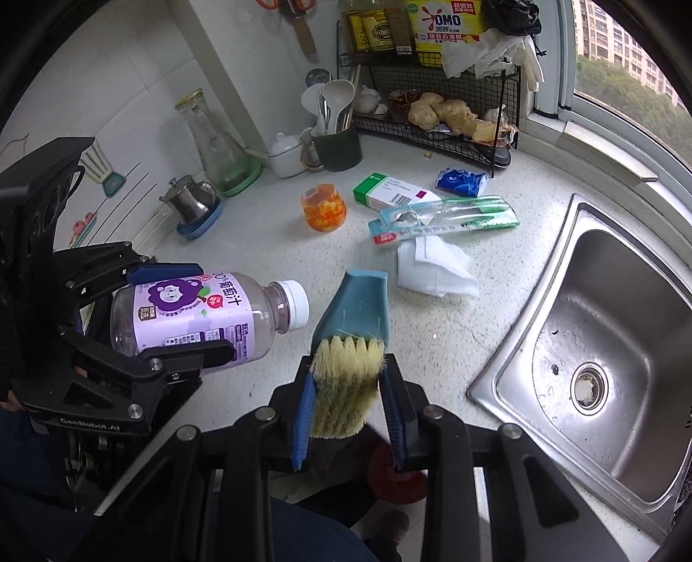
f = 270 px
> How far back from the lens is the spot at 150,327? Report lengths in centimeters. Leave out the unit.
9.9
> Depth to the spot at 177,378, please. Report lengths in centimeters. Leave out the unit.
9.5
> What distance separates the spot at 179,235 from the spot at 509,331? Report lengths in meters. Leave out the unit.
0.683
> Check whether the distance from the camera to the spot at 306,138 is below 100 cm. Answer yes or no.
Yes.
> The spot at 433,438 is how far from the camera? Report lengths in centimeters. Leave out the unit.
6.6
